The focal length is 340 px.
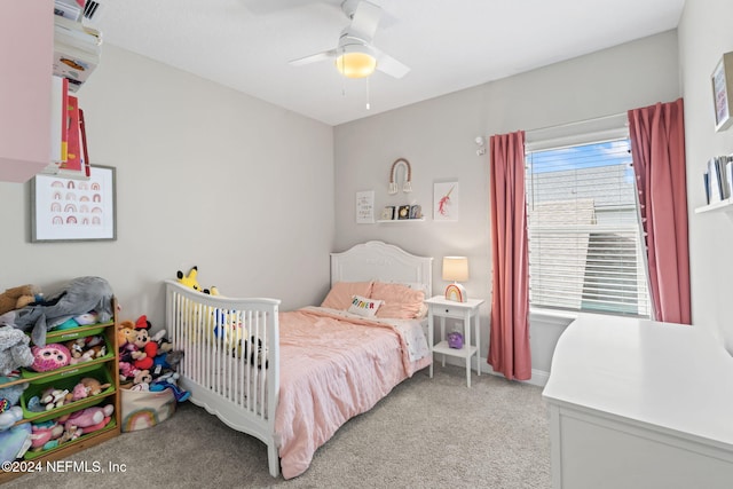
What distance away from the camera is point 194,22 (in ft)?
7.06

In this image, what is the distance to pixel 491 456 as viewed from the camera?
6.42 feet

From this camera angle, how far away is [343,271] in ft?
13.1

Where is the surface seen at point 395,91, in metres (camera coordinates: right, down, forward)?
(0.27, -1.43, 3.19)

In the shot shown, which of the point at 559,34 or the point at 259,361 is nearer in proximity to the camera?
the point at 259,361

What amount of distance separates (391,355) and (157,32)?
2.77 metres

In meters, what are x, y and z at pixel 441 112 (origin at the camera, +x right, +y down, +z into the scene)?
(0.73, -1.28, 3.33)

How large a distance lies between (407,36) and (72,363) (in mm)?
2917

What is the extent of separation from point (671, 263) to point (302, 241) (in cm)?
311

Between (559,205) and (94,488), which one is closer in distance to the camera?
(94,488)

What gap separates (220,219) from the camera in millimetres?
3025

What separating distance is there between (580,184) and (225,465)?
3.10m

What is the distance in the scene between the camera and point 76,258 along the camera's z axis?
2248 mm

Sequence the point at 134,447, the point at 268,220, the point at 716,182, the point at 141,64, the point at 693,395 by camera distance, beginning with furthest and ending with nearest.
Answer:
1. the point at 268,220
2. the point at 141,64
3. the point at 134,447
4. the point at 716,182
5. the point at 693,395

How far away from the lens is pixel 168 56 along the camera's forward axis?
2561 millimetres

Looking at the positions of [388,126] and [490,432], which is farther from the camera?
[388,126]

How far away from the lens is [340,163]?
13.6 ft

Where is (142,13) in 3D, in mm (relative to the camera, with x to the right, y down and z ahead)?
(-1346, -1391, 2059)

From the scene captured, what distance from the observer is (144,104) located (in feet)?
8.38

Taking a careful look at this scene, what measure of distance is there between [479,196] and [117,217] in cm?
289

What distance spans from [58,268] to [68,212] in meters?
0.36

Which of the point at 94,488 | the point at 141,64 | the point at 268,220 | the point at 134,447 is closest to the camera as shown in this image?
the point at 94,488

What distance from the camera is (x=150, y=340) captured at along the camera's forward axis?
246cm
